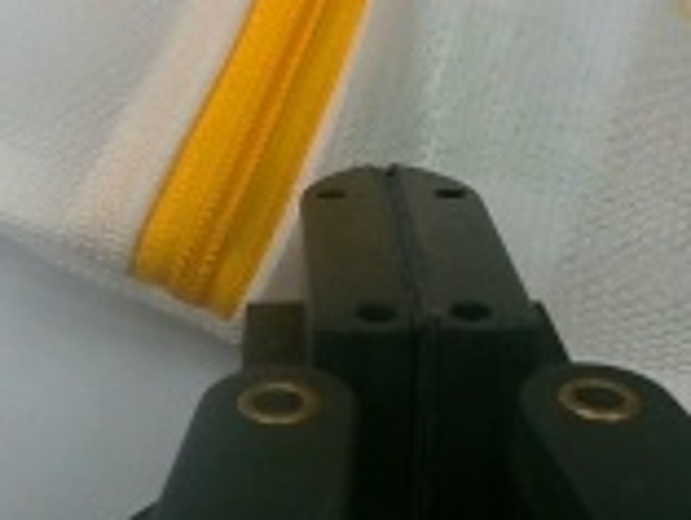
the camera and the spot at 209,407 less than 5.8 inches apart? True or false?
true
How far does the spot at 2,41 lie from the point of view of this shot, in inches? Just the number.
4.7
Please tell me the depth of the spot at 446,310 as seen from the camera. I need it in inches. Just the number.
3.2
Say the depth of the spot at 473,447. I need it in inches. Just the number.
3.2
